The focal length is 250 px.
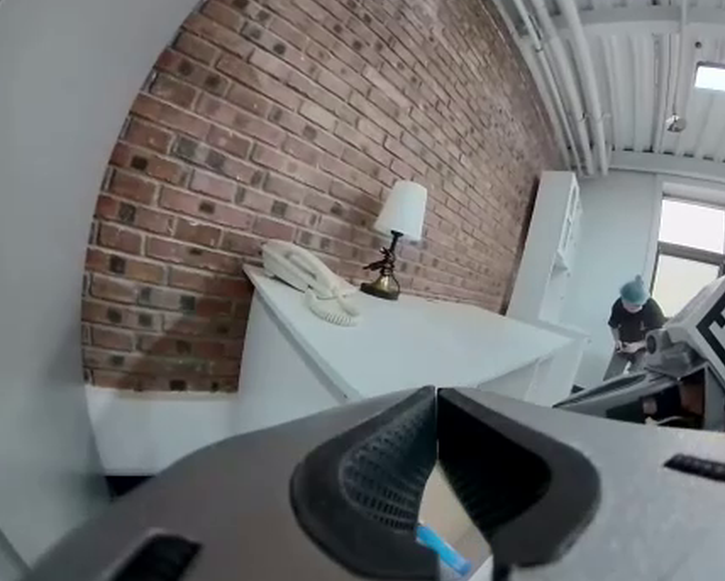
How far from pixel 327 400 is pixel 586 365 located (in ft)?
9.508

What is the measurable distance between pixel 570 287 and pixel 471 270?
1.769 m

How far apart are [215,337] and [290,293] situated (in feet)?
1.097

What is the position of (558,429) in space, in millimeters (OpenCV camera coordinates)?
(57, 45, 59)

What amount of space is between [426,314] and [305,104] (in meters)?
0.700

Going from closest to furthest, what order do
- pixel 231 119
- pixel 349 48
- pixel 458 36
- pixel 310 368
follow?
pixel 310 368, pixel 231 119, pixel 349 48, pixel 458 36

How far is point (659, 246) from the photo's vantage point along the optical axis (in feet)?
5.266

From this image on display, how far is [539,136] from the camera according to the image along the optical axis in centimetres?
148.3

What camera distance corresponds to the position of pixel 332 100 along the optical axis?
2.172ft

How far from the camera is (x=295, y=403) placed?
381mm

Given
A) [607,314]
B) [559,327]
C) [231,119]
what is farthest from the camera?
[607,314]

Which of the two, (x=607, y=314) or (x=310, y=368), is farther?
(x=607, y=314)

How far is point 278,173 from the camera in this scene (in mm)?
662

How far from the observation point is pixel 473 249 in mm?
1302

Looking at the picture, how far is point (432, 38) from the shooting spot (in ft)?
2.418

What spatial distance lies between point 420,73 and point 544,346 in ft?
3.607

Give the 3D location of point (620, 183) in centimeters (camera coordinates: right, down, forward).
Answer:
(278.5, -116.4, 175.1)

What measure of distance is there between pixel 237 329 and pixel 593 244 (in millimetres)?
3102

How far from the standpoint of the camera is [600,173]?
185.8 centimetres

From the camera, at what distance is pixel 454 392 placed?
0.099m

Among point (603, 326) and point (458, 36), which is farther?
point (603, 326)

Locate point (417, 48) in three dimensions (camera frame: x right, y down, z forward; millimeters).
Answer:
(155, -930, 726)

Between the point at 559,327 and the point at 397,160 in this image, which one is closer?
the point at 397,160
